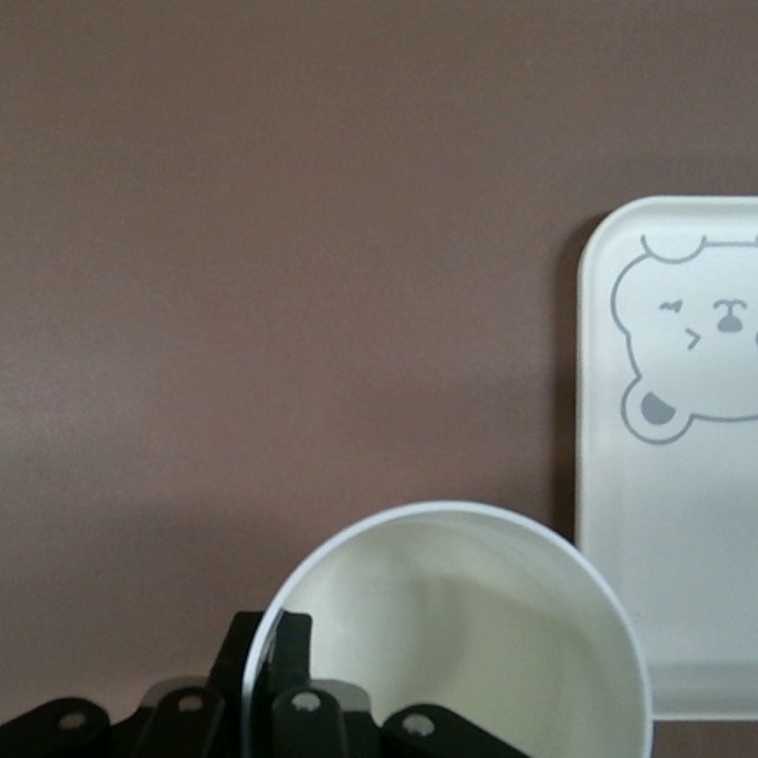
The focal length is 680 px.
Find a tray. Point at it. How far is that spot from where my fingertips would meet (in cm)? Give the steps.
Where the fingertips would meet: pixel (267, 676), depth ~ 16.4 cm
Tray: pixel (718, 319), depth ~ 29.0 cm
Forward = object depth - fingertip depth = 29.0 - 16.4 = 12.6 cm
Right of the fingertips ~ 18.8 cm
Down from the fingertips ~ -10.7 cm
Distance = sqrt(forward**2 + right**2 + down**2) = sqrt(12.6**2 + 18.8**2 + (-10.7)**2) = 25.0 cm
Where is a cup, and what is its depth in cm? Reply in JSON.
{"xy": [456, 605], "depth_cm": 20.0}
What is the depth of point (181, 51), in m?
0.294
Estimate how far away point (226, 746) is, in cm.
11.8
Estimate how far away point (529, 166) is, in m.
0.293
